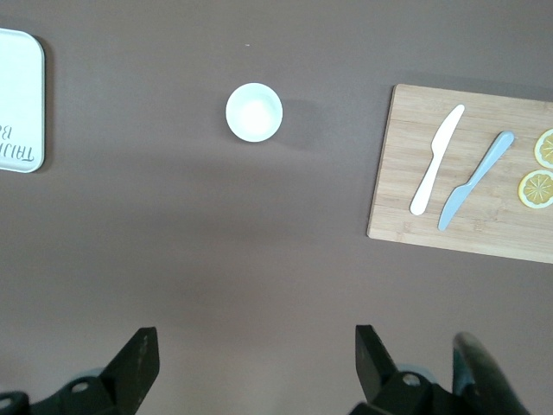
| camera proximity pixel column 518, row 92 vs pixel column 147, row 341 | pixel column 147, row 341 |
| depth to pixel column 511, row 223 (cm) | 51.7 |
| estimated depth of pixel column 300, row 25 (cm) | 49.7 |
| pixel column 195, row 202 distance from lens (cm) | 55.9 |
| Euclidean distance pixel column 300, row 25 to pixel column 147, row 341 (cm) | 49.5 |
